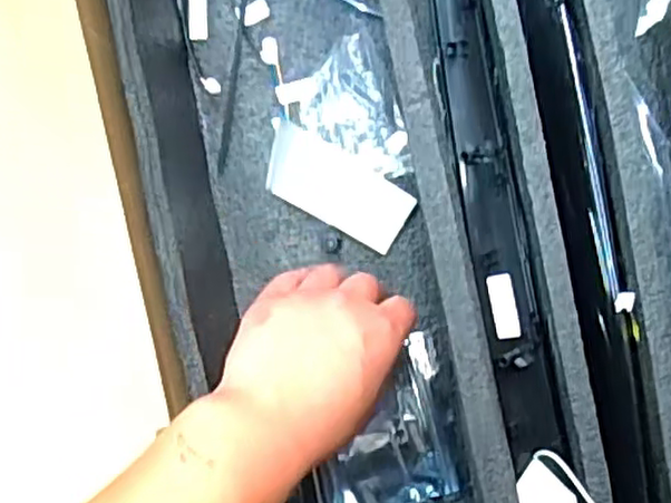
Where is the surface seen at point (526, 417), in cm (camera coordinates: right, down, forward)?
(12.3, 10.7, 47.5)

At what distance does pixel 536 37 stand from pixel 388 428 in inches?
11.02

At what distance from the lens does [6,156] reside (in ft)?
2.002

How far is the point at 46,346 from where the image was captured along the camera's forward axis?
1.973 ft

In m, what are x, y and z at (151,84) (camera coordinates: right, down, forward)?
(-0.107, -0.098, 0.471)

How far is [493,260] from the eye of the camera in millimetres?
475

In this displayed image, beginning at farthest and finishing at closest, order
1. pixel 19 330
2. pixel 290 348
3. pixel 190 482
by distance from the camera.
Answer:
pixel 19 330 → pixel 290 348 → pixel 190 482

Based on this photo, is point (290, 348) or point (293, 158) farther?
point (293, 158)

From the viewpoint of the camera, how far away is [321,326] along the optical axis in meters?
0.414

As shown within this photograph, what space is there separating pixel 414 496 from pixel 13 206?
365 mm

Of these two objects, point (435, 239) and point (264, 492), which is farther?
point (435, 239)

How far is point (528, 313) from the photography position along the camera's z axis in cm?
46.9

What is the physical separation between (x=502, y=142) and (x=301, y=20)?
0.565 feet

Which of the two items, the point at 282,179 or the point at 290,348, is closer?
the point at 290,348

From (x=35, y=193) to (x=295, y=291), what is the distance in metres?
0.273

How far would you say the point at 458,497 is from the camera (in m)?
0.539

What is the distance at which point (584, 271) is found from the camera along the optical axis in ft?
1.504

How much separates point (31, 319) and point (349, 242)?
24.7 cm

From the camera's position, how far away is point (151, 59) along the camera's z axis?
48.5 centimetres

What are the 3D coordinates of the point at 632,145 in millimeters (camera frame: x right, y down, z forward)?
(170, -61, 422)

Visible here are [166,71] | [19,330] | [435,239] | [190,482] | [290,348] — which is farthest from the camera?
[19,330]

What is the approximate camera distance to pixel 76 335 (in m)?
0.610
